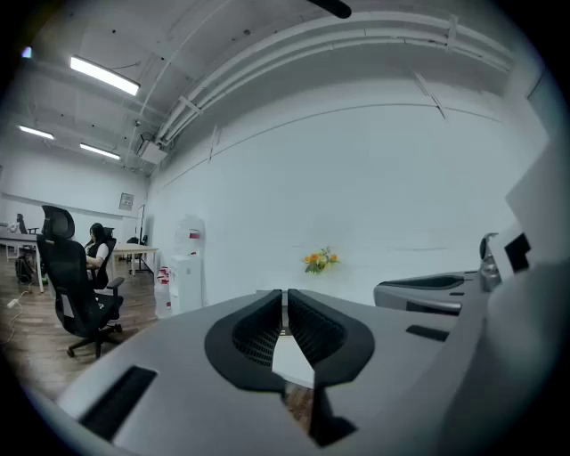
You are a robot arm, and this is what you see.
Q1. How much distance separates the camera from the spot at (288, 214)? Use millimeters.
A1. 961 millimeters.

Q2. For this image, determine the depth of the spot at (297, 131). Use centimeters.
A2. 101.7 centimeters.

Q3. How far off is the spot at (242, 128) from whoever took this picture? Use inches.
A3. 53.6 inches.

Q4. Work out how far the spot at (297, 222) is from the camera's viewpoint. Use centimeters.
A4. 92.3 centimeters.

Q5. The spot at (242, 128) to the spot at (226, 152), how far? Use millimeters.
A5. 350 millimeters.

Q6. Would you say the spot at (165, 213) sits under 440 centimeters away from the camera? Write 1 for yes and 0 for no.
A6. 1

